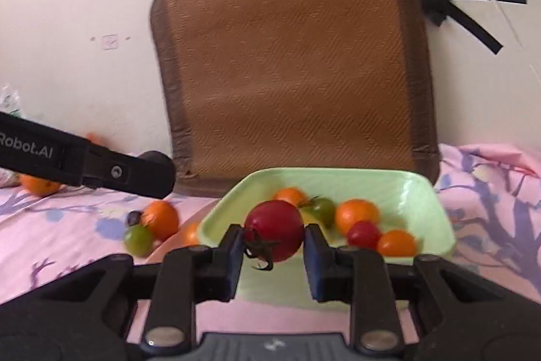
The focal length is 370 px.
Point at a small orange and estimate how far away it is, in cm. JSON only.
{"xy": [159, 217], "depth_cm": 32.3}
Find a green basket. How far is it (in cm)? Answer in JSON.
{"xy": [406, 198], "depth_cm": 32.8}
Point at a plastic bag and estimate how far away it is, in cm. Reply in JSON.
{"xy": [2, 98], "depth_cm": 52.3}
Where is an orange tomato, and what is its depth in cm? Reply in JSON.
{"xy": [395, 242], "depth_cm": 25.9}
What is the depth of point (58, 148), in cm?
11.8
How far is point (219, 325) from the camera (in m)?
0.219
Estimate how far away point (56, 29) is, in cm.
57.6
